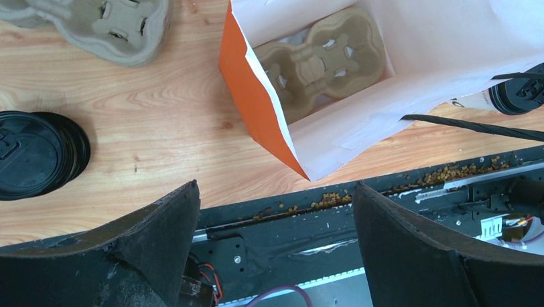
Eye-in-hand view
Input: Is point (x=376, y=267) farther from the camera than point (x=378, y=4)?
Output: nope
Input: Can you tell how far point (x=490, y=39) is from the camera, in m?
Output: approximately 0.235 meters
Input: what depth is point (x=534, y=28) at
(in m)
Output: approximately 0.206 meters
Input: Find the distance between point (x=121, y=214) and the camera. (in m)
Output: approximately 0.405 meters
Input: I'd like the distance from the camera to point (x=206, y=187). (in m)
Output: approximately 0.422 meters
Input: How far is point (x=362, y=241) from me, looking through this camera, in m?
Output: approximately 0.129 meters
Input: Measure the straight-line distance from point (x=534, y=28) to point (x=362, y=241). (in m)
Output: approximately 0.215 meters
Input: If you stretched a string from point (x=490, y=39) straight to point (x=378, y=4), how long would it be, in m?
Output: approximately 0.164 meters
